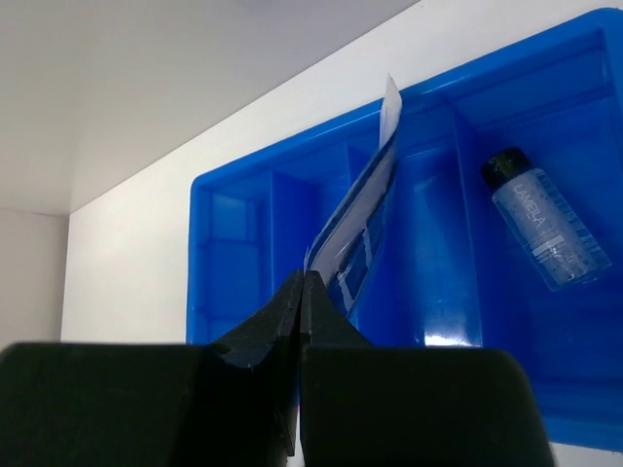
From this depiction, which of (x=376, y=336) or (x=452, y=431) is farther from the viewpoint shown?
(x=376, y=336)

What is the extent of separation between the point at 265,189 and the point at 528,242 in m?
0.246

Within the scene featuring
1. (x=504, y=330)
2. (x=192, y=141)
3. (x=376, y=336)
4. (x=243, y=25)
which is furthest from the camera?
(x=192, y=141)

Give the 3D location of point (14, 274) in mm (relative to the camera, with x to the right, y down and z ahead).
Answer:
(-599, 86, 739)

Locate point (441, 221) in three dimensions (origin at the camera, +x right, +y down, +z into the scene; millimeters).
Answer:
(94, -7, 296)

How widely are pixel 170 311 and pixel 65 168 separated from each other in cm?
29.8

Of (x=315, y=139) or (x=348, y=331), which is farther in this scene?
(x=315, y=139)

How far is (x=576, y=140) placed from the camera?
0.246m

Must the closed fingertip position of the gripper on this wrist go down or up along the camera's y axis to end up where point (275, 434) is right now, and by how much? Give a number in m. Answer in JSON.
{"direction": "down", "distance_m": 0.017}

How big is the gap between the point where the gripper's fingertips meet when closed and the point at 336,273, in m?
0.016

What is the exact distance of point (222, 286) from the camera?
38.1 cm

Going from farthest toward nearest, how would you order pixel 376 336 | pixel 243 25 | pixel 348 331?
pixel 243 25 > pixel 376 336 > pixel 348 331

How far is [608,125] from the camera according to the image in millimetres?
235

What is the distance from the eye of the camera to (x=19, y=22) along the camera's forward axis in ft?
1.060

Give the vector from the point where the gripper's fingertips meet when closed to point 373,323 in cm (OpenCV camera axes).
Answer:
(4.4, 4.8, 12.9)

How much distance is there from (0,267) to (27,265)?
0.139 ft

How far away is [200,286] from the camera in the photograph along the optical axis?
0.361m

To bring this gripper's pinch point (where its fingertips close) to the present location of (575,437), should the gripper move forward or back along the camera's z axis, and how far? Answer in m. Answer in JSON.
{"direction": "forward", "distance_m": 0.019}

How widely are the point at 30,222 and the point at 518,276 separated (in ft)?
2.952

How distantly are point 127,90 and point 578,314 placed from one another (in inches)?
18.59

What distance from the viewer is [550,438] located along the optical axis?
17.4 cm

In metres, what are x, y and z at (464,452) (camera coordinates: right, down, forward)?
(0.011, 0.017, 0.029)

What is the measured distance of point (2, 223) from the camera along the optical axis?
0.741 meters

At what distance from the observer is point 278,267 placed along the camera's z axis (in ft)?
1.093

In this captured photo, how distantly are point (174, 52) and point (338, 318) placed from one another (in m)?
0.375

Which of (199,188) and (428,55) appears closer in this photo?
(428,55)

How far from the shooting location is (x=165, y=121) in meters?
0.495
